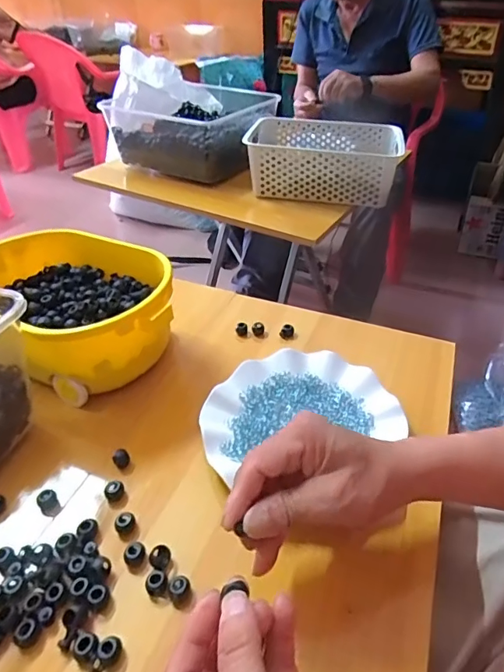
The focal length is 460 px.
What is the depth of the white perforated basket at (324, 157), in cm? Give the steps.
Edges: (242, 142), (406, 153)
Physical size ~ 34.9 cm
Size in pixels = sqrt((406 - 242)**2 + (153 - 142)**2) = 164 px
Distance = focal length * physical size / size in pixels = 460 * 34.9 / 164 = 97.9 cm
